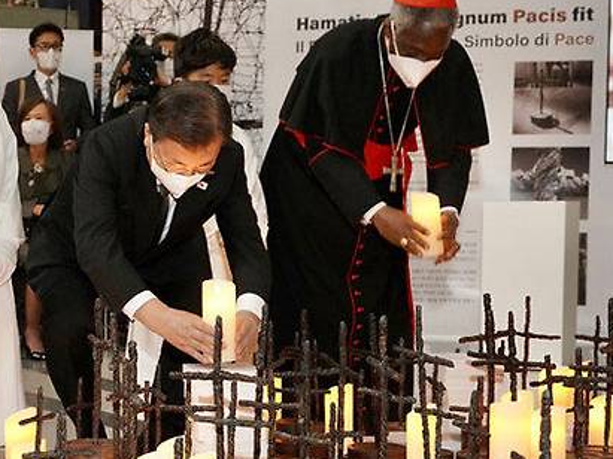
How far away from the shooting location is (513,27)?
706cm

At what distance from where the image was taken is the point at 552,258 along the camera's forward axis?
5688 mm

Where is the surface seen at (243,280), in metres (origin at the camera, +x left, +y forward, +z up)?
(0.17, 4.10, -0.14)

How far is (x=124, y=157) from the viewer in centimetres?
409

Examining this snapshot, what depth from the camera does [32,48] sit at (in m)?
8.37

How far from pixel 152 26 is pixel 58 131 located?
953mm

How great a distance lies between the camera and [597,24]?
7.08 metres

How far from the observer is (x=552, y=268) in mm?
5652

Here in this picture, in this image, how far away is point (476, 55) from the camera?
713cm

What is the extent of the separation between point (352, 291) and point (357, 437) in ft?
5.92

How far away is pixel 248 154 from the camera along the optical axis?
17.4 feet

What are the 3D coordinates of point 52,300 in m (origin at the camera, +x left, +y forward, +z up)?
(0.76, 4.46, -0.21)

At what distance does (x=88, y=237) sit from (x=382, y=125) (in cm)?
133

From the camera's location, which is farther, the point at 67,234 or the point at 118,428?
the point at 67,234

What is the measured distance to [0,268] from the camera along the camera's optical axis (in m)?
4.56

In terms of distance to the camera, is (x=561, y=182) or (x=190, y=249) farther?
(x=561, y=182)

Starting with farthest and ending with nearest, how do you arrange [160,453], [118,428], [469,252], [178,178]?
[469,252] > [178,178] > [118,428] > [160,453]

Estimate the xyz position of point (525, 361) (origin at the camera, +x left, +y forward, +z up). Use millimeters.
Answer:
(-533, 3648, -321)

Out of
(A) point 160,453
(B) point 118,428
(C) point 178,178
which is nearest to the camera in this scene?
(A) point 160,453

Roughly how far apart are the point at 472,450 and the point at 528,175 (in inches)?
178

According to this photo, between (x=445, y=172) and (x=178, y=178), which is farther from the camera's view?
(x=445, y=172)

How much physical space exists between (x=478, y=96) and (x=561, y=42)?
7.25ft

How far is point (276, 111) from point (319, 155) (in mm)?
2423
